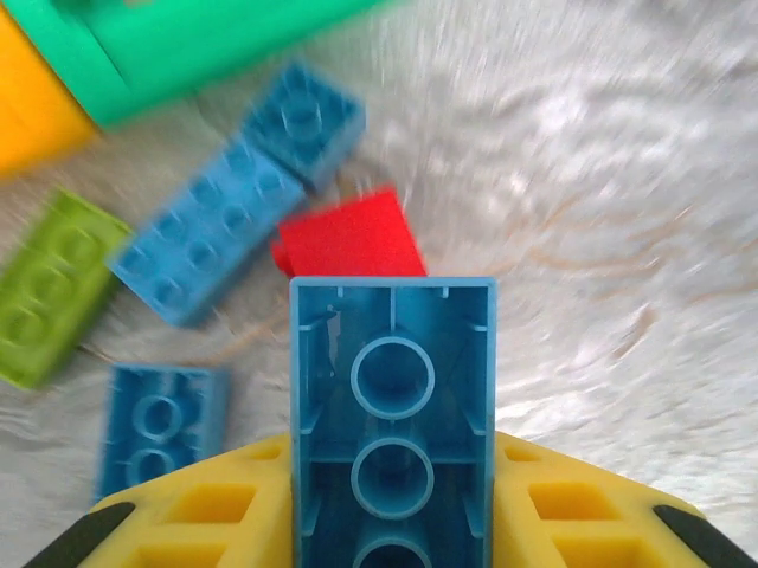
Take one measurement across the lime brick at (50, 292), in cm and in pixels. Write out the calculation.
Physical span ≈ 3.3 cm
Opposite edges: (8, 265), (91, 319)
Apparent span = √((91 - 8)² + (319 - 265)²) = 99 px
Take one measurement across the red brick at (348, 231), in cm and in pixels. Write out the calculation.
Physical span ≈ 4.2 cm
Opposite edges: (277, 232), (411, 231)
Apparent span = √((411 - 277)² + (232 - 231)²) = 134 px
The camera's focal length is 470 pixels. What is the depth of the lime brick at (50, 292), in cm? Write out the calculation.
Depth = focal length · physical span / apparent span = 470 · 3.3 / 99 = 15.7 cm
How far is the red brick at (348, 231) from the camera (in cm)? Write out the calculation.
Depth = focal length · physical span / apparent span = 470 · 4.2 / 134 = 14.7 cm
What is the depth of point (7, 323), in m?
0.157
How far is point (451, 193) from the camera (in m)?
0.180
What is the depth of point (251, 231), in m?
0.156
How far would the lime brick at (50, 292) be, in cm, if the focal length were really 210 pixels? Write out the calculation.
Depth = focal length · physical span / apparent span = 210 · 3.3 / 99 = 7.0 cm
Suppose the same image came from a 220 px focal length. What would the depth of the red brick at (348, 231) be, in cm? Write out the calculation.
Depth = focal length · physical span / apparent span = 220 · 4.2 / 134 = 6.9 cm
